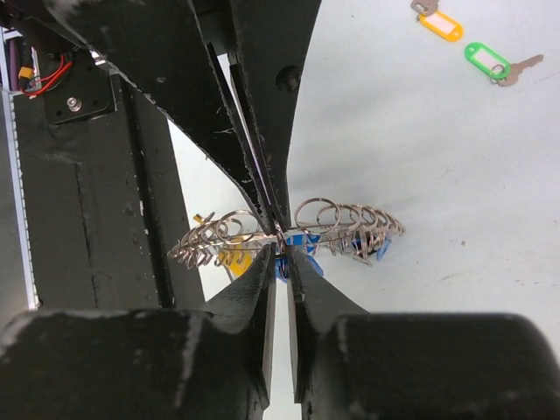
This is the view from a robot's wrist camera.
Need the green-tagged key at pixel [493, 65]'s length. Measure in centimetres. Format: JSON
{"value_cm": 5.0}
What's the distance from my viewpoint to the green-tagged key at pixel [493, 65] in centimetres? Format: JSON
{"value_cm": 34.1}
